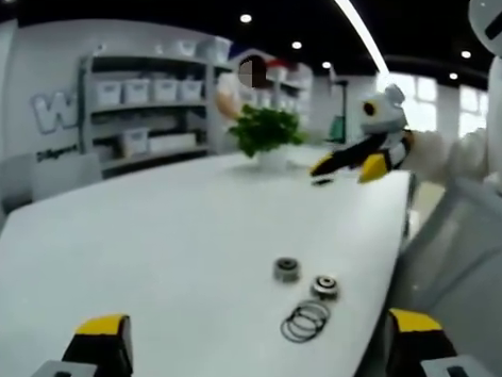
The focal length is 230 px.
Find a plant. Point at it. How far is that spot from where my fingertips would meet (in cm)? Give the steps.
Where the fingertips would meet: pixel (260, 316), depth ≈ 11.6 cm
Plant: pixel (264, 130), depth ≈ 92.0 cm
Ahead = object depth - fingertip depth = 92.0 - 11.6 = 80.4 cm
Right of the fingertips ≈ 3.8 cm
Down from the fingertips ≈ -39.7 cm
Straight-line distance = √(ahead² + right² + down²) = √(80.4² + 3.8² + (-39.7)²) = 89.7 cm
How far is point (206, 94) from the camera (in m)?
2.420
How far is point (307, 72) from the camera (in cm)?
418.1
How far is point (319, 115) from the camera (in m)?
4.751
